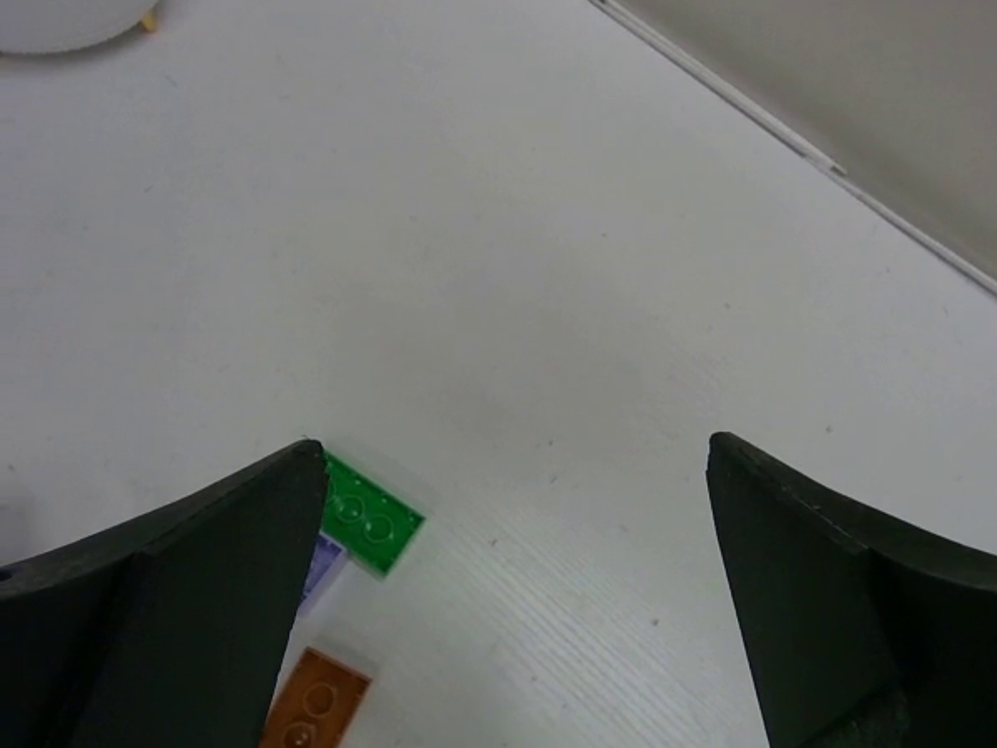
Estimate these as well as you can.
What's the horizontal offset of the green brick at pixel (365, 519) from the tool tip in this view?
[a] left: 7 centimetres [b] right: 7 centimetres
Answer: a
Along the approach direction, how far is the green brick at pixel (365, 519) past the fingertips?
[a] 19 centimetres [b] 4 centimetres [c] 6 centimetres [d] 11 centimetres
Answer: c
